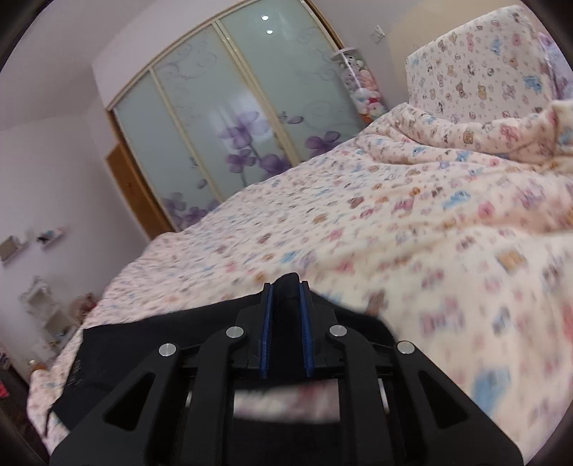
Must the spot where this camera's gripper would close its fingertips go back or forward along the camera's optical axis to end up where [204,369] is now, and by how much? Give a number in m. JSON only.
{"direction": "back", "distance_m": 0.074}

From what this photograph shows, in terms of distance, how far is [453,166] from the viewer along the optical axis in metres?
0.317

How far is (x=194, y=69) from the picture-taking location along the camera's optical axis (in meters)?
1.570

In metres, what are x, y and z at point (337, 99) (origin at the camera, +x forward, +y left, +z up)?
(1.660, -0.450, 1.178)

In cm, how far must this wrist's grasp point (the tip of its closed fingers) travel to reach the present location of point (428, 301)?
14.9

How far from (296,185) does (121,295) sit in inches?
35.65

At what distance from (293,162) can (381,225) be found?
1.750m

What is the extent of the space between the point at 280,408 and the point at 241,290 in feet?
0.808

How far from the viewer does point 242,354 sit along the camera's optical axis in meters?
0.067

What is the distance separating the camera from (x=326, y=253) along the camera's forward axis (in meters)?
0.335

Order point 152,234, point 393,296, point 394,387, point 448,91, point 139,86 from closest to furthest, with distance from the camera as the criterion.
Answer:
1. point 394,387
2. point 393,296
3. point 448,91
4. point 139,86
5. point 152,234

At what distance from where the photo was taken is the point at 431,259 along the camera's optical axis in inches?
8.41

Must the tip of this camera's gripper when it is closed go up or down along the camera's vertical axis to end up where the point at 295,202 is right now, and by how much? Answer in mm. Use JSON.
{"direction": "up", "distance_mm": 129}

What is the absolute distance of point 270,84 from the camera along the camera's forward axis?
64.67 inches

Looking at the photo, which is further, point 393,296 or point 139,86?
point 139,86

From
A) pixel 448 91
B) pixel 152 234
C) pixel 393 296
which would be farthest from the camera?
pixel 152 234

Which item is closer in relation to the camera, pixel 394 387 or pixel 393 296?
pixel 394 387

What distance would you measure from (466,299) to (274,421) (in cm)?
20.9

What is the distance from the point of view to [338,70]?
1.433m

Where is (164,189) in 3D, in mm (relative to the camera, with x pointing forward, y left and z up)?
(2175, 1371, 490)

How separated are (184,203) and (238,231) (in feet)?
5.932

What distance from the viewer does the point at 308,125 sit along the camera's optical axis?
5.896ft

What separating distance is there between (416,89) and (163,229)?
267.0 cm

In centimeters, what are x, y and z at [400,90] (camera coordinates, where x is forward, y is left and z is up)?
(105.2, -72.3, 90.9)

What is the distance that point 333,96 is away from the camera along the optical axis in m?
1.652

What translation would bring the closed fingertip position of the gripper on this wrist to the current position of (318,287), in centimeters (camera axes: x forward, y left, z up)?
(17.1, -4.4, -3.9)
